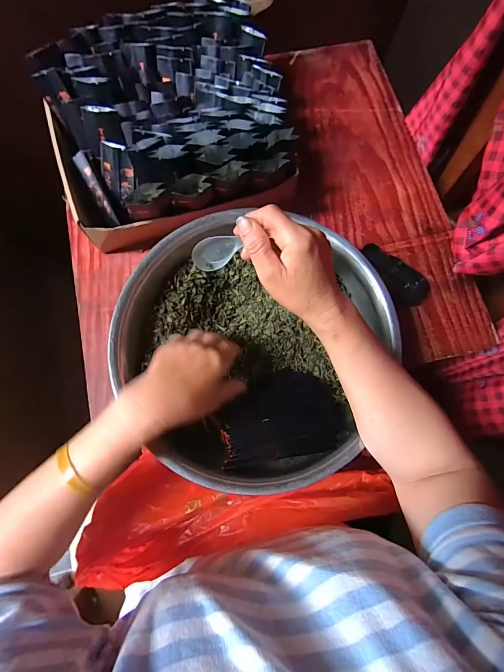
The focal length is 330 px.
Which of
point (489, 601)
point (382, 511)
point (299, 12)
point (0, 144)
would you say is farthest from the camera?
point (299, 12)

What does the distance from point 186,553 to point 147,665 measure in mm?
160

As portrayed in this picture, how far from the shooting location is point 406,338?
522 millimetres

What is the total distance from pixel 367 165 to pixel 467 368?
1.236 feet

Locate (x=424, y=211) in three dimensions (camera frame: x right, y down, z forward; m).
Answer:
(0.288, -0.209, 0.545)

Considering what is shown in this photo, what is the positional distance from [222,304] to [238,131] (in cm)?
22.6

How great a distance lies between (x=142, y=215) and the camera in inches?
17.28

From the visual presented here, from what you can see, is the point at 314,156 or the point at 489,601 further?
the point at 314,156

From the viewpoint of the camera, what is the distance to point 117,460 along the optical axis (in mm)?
299

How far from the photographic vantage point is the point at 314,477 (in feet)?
1.17

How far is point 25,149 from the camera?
0.57 meters

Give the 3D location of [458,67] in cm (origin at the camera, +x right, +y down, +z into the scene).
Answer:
(27.2, -35.4, 42.7)

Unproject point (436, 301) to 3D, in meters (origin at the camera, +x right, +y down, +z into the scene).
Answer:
(0.288, -0.055, 0.509)

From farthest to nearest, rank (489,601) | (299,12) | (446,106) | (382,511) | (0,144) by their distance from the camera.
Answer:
(299,12) → (0,144) → (446,106) → (382,511) → (489,601)

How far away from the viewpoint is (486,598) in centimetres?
21.5

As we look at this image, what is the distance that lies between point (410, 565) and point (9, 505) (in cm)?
34.1

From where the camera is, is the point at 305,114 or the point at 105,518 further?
the point at 305,114

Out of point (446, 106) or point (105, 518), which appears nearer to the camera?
point (105, 518)

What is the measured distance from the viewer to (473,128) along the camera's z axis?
505 mm

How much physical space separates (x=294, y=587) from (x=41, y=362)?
592 millimetres

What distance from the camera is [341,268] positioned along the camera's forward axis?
0.43 meters

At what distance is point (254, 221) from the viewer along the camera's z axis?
0.977 ft

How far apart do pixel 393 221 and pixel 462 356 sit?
0.24 meters
